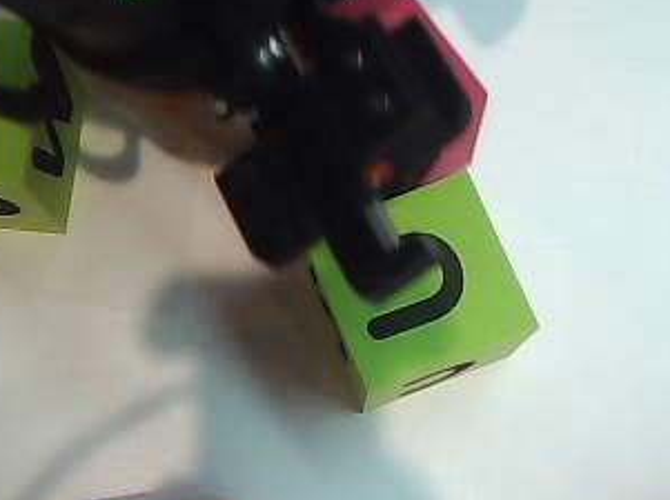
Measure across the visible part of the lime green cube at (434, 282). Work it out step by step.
Physical size ≈ 5.1 cm
Opposite edges: (334, 323), (504, 255)
Size in the image = √((504 - 334)² + (323 - 255)²) = 183 px
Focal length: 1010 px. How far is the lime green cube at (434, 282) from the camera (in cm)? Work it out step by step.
Depth = focal length × physical size / size in the image = 1010 × 5.1 / 183 = 28.1 cm
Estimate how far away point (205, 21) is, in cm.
19.6
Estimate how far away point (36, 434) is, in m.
0.327
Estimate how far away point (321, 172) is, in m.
0.205
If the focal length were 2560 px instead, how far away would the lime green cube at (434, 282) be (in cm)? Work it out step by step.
Depth = focal length × physical size / size in the image = 2560 × 5.1 / 183 = 71.3 cm
